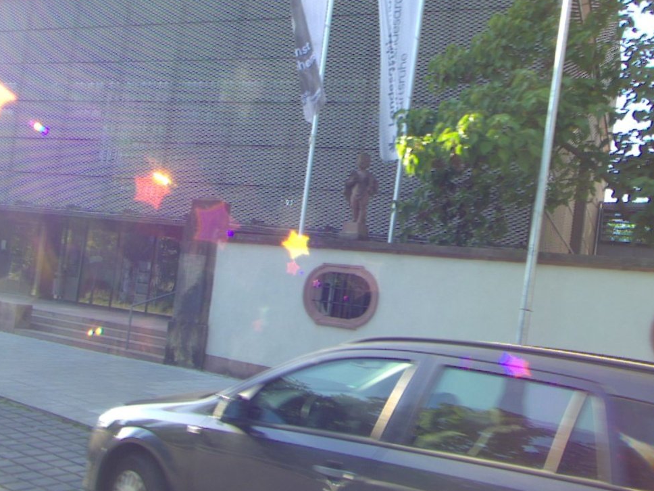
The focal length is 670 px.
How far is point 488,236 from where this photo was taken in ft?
41.4

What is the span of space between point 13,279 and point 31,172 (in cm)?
514

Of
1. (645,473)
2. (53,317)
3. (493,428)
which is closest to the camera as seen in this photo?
(645,473)

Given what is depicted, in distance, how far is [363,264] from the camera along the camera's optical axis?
10.6 meters

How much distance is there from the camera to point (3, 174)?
2235 cm

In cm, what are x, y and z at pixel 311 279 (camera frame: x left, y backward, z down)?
(23, -1109, 55)

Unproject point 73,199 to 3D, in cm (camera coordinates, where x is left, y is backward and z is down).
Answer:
(759, -2105, -126)

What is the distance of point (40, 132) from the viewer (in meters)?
22.0

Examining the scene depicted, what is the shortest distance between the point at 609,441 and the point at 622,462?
155mm

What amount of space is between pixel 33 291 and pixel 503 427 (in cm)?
2173

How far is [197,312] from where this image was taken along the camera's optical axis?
12.5m

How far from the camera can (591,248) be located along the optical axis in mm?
28972

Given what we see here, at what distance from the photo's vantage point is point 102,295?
72.8ft

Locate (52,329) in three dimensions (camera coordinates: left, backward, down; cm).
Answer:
(616, -1543, 185)

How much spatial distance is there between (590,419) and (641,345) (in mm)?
6112

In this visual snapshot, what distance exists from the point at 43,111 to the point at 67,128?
1.23 meters

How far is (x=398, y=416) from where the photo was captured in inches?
118

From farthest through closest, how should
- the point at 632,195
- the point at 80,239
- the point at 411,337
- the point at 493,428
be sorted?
the point at 80,239, the point at 411,337, the point at 632,195, the point at 493,428

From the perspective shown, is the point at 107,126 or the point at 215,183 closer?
the point at 215,183

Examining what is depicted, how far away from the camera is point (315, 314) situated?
11100 millimetres

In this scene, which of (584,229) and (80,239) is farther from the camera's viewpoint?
(584,229)

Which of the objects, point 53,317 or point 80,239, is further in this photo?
point 80,239

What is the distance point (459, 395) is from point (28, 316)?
14.4 metres
